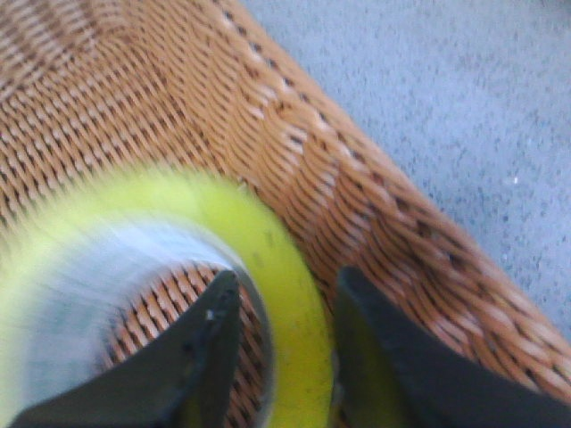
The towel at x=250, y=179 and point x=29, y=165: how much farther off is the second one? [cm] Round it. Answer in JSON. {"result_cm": null}
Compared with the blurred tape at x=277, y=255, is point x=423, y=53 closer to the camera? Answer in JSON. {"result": false}
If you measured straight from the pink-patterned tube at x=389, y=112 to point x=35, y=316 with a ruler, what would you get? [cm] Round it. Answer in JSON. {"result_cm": null}
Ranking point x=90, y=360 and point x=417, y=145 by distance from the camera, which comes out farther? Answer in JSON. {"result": "point x=417, y=145"}
